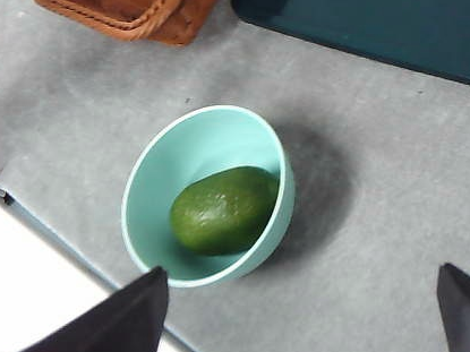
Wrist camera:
> How much do the fingers need to go left or right to get in line with the bowl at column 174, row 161?
My estimate is 9.2 centimeters to the left.
> Along the approach direction, how far is the bowl past the fingertips?
Estimated 23.7 centimeters.
